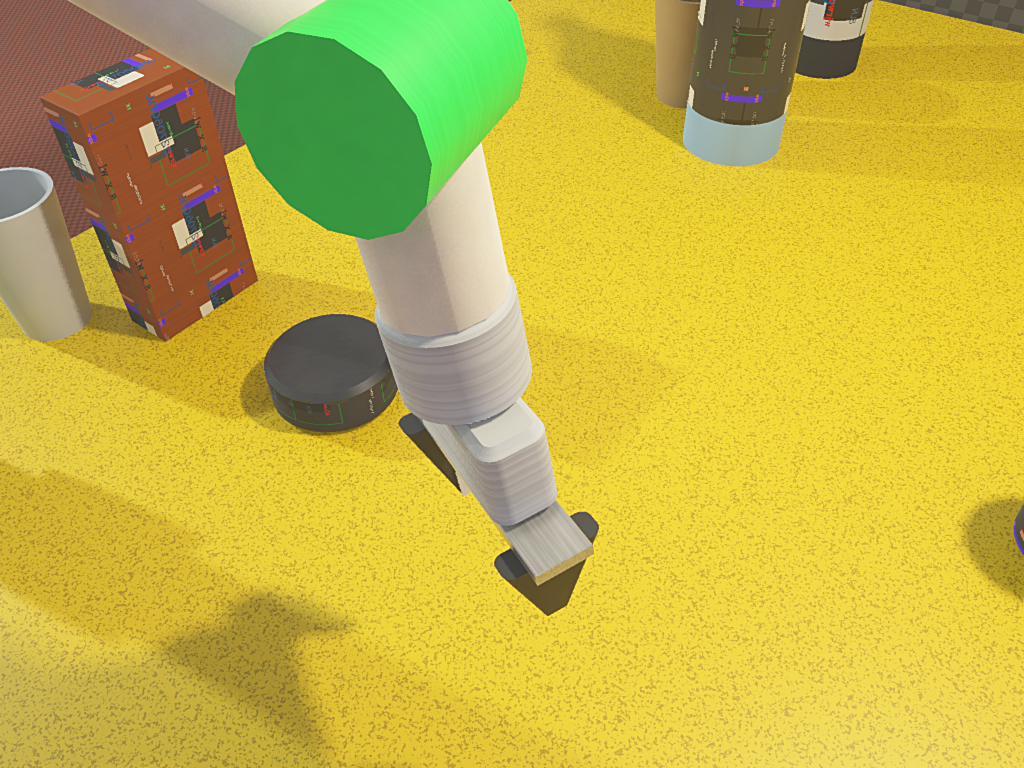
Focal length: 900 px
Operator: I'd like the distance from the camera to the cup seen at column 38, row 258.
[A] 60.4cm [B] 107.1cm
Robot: [A]
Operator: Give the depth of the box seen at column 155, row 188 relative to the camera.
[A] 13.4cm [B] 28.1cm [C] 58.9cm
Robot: [C]
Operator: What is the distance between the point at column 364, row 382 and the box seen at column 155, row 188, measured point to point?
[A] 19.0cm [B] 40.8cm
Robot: [A]
